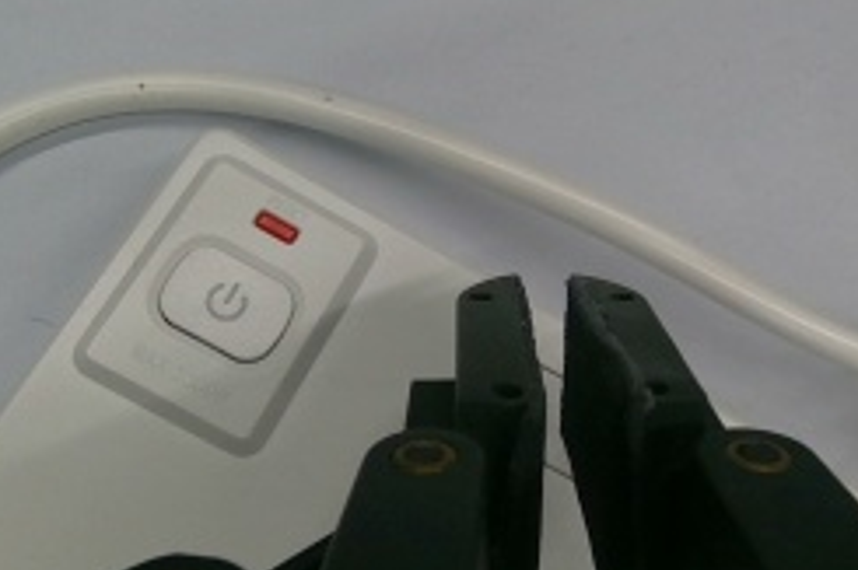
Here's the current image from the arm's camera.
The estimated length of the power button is 2cm.
